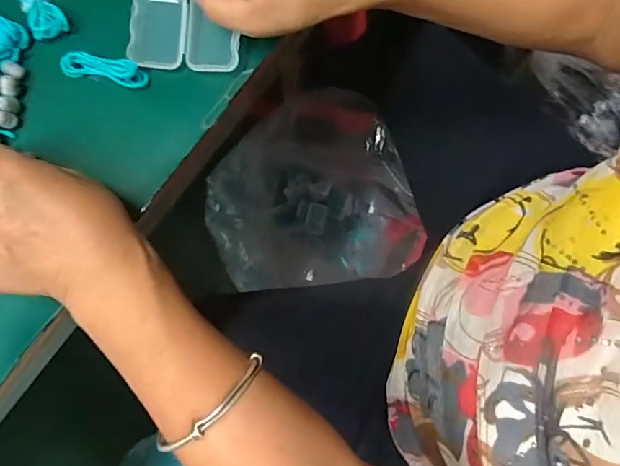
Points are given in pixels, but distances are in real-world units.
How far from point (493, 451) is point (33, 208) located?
10.90 inches

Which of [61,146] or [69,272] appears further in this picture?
[61,146]

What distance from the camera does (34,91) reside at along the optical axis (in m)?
0.310

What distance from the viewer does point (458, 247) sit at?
356 mm

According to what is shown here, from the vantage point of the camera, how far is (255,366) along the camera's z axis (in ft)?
0.793

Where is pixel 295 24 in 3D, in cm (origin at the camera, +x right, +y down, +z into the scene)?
(-0.8, -12.8, 27.0)

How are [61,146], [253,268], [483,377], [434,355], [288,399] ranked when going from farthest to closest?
[253,268]
[434,355]
[61,146]
[483,377]
[288,399]

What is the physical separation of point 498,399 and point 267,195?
2.054ft

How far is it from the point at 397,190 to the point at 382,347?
0.241 m

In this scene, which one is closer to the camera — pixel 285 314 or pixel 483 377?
pixel 483 377

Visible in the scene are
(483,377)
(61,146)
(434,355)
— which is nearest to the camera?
(483,377)

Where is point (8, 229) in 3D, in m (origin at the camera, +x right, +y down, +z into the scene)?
(-0.150, -0.002, 0.223)

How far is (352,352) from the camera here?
45.5cm

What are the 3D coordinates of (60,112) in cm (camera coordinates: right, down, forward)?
(-17.0, -8.3, 30.5)

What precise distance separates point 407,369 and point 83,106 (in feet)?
1.045

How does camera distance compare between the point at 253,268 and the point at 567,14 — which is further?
the point at 253,268

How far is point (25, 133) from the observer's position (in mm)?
302

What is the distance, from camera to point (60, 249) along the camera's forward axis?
22.7 cm

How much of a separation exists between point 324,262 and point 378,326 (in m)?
0.337

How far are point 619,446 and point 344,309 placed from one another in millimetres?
318

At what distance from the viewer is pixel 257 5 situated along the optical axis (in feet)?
0.865

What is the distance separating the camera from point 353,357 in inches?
17.79

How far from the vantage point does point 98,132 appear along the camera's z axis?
0.303m
